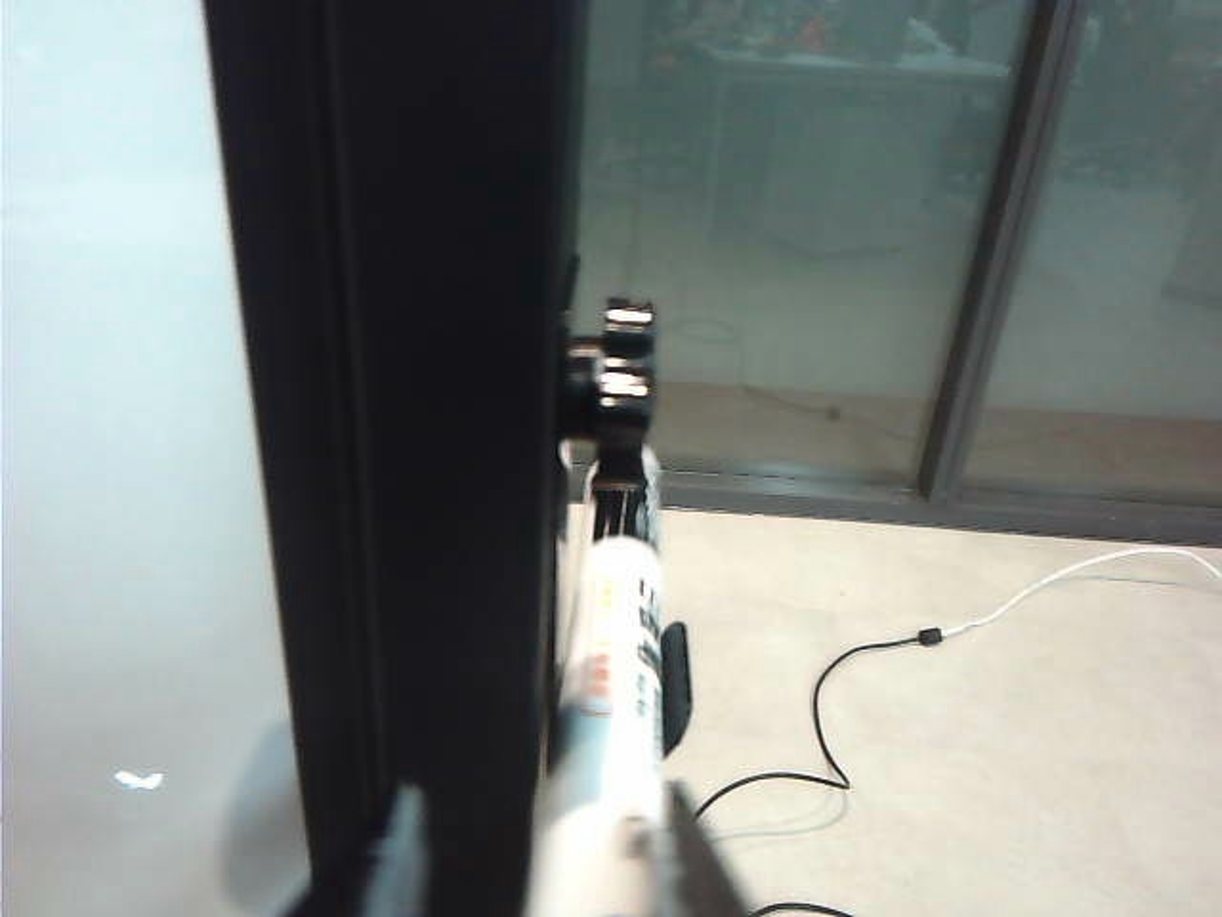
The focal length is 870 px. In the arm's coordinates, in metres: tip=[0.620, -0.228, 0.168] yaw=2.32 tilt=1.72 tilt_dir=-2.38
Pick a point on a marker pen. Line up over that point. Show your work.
Marker pen: pixel (608, 650)
Where the gripper would land: (538, 848)
Gap right in the picture ≈ 0.007 m
Gap up in the picture ≈ 0.028 m
Picture right, in the arm's axes = (cos(yaw), sin(yaw)) = (cos(2.32), sin(2.32)) = (-0.681, 0.732)
Picture up, in the arm's axes = (-sin(yaw), cos(yaw)) = (-0.732, -0.681)
Move = gap right × picture right + gap up × picture up = 0.007 × (-0.681, 0.732) + 0.028 × (-0.732, -0.681) = (-0.025, -0.014) m
Target = tip + move = (0.620, -0.228) + (-0.025, -0.014) = (0.595, -0.242) m
Distance to move = √((-0.025)² + (-0.014)²) = 0.029 m
Already lined up (within 0.02 m)? 0.029 ≥ 0.02, so no
